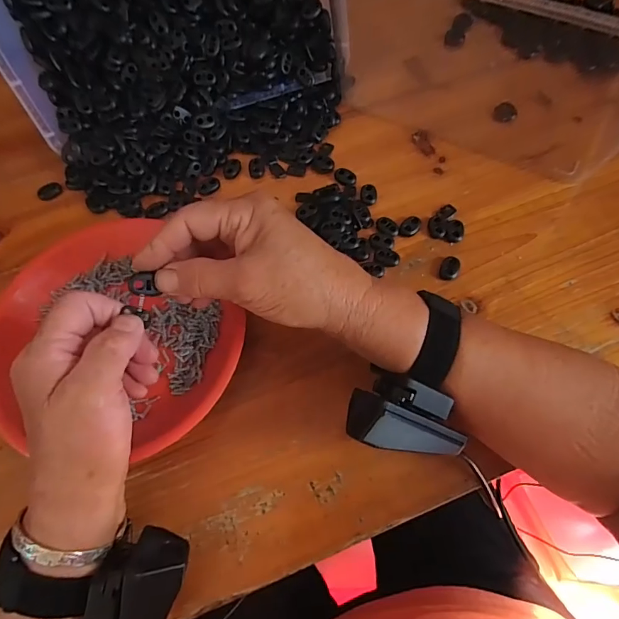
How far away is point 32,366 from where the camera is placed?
209 mm

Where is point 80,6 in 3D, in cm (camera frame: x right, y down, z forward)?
(-20.3, -26.8, 36.9)

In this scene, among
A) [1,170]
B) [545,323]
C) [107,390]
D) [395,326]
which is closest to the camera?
[107,390]

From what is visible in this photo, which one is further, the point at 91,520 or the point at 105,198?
the point at 105,198

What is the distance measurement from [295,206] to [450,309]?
190 millimetres

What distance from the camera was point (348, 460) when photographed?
29.9 centimetres

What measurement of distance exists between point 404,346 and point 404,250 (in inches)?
5.82

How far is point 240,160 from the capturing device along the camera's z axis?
1.336 ft

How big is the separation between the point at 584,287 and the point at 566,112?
0.20 meters

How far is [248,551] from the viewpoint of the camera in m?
0.28

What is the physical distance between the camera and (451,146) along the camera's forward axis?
407 mm

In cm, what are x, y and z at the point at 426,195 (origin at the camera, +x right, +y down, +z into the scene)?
(10.9, -10.6, 38.8)

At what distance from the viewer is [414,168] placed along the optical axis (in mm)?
400

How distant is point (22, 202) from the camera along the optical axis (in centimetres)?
40.2

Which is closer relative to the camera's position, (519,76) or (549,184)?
(549,184)

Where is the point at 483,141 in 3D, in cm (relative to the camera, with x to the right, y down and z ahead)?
(17.0, -16.4, 40.8)

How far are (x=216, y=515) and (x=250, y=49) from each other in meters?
0.40

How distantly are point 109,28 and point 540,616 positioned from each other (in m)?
0.63

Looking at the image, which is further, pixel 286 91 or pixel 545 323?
pixel 286 91

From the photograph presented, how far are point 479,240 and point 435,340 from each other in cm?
16.1

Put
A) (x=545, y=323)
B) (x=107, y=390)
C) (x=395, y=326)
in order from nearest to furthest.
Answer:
(x=107, y=390)
(x=395, y=326)
(x=545, y=323)

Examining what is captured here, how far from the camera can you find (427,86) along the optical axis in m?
0.44

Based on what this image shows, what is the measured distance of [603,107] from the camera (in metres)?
0.41
